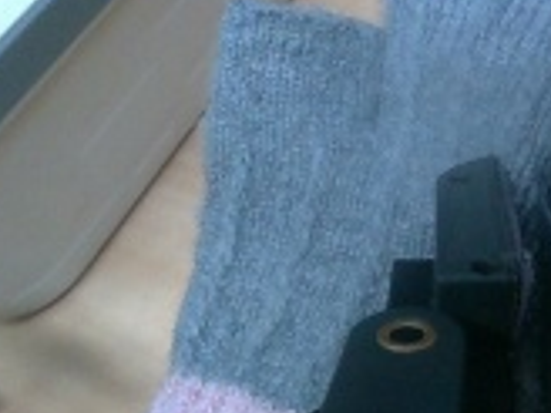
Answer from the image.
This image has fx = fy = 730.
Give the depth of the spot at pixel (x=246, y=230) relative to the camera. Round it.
around 15 centimeters

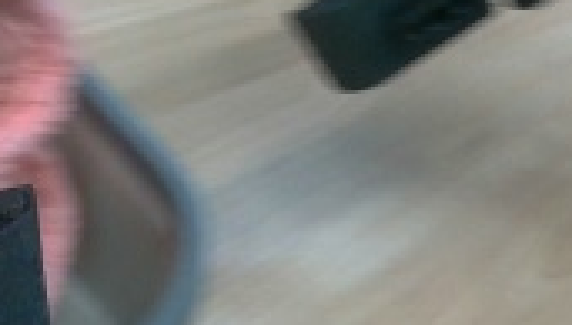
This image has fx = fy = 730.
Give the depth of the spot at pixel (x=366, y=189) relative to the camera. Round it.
around 29 centimeters

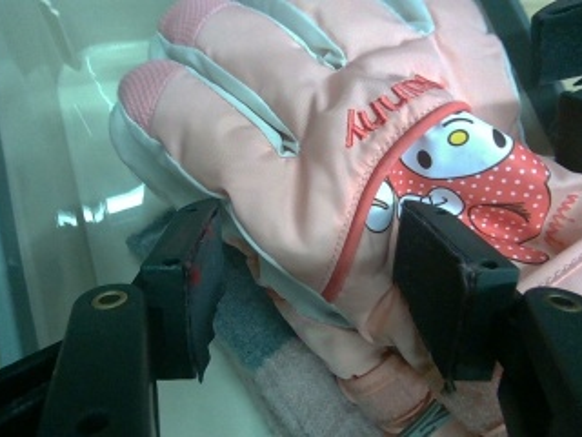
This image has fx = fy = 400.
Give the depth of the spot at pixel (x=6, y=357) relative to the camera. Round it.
around 8 centimeters

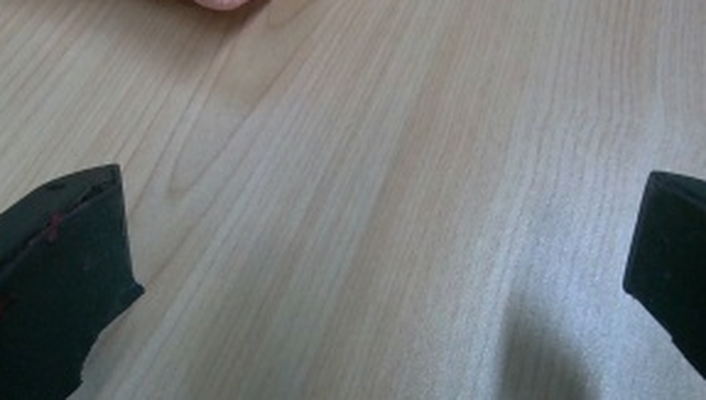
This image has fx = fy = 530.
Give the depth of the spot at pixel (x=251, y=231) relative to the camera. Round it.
around 12 centimeters

